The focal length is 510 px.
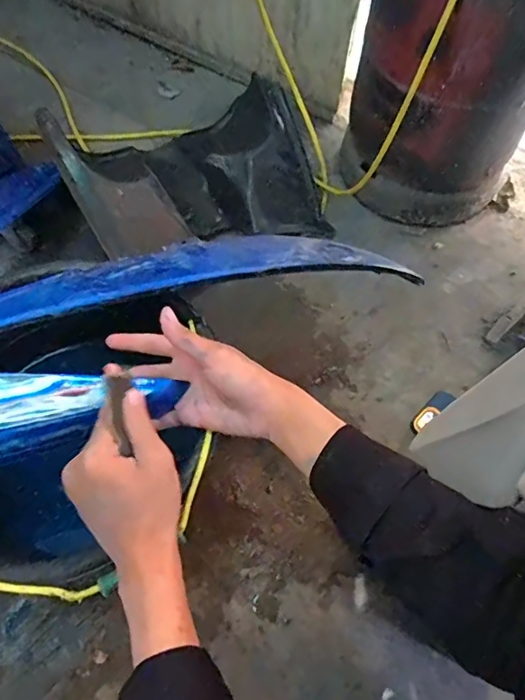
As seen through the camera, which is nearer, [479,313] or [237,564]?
[237,564]

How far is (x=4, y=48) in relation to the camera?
1.18 m

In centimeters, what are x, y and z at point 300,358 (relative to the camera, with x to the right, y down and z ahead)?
(6.1, 1.4, 81.3)

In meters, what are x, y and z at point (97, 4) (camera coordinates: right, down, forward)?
(-0.417, -0.876, 1.300)

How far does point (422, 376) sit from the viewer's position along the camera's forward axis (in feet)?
2.63

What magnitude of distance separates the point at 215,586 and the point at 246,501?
0.11 m

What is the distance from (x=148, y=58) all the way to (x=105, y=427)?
113.6cm

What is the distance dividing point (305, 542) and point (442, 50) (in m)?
0.67

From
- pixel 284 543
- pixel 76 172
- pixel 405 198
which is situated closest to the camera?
pixel 284 543

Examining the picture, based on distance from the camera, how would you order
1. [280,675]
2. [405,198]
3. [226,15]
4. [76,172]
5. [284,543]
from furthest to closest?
[226,15], [405,198], [76,172], [284,543], [280,675]

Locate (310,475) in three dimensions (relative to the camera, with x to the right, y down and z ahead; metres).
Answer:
(0.040, 0.106, 0.431)

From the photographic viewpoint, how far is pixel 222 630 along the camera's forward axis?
2.065 ft

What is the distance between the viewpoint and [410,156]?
81.3cm

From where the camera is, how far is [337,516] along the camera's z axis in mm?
420

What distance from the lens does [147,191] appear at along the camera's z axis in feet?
2.68

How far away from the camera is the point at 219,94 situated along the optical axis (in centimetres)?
111.1

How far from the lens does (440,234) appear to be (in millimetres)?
921

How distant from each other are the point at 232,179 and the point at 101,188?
0.23m

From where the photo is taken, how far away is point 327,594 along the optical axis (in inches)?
25.93

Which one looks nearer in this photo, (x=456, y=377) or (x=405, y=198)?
(x=456, y=377)

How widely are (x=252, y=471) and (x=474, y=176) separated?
607 millimetres

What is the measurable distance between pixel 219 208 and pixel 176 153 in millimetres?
148

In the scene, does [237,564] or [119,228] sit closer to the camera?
[237,564]
